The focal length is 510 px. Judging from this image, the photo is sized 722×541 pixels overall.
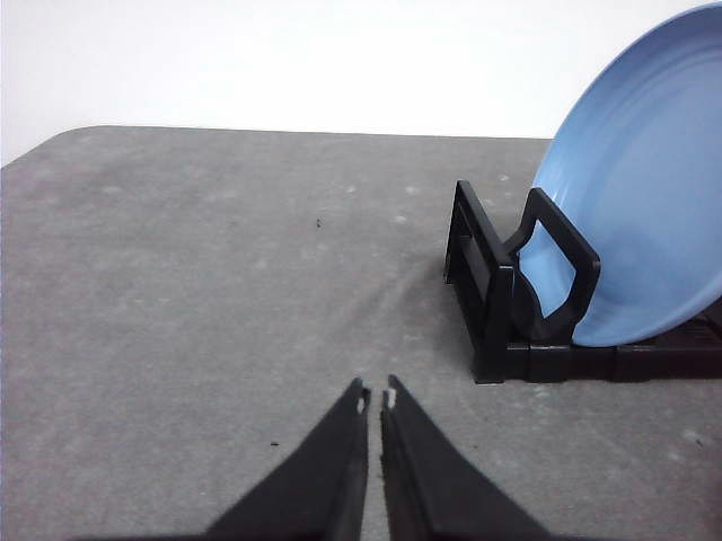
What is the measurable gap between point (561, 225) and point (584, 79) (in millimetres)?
463

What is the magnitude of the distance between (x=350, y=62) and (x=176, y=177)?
275 millimetres

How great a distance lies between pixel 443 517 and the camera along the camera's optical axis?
0.071m

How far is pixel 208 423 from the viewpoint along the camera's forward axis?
0.267m

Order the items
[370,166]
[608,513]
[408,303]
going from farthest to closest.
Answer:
[370,166] > [408,303] > [608,513]

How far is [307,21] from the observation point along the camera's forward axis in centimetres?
64.5

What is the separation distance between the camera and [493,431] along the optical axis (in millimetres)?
270

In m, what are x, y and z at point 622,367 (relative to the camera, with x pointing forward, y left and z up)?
(0.297, -0.142, -0.057)

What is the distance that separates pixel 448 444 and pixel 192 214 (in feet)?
1.430

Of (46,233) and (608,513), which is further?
(46,233)

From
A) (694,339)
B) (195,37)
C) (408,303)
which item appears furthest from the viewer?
(195,37)

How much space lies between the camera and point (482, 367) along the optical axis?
296 mm

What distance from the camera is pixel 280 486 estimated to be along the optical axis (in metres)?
0.078

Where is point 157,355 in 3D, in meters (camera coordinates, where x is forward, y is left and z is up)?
(0.309, 0.131, -0.052)

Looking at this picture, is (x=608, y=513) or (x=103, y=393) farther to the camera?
(x=103, y=393)

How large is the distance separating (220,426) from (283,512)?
209 millimetres

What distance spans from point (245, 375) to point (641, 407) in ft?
0.738

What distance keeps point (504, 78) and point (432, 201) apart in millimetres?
263

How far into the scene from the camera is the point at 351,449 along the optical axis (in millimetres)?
89

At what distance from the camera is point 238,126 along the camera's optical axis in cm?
71.2

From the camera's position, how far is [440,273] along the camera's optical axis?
40.5 cm

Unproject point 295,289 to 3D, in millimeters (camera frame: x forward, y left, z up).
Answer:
(377, 60, -14)

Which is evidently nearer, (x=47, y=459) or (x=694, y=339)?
(x=47, y=459)
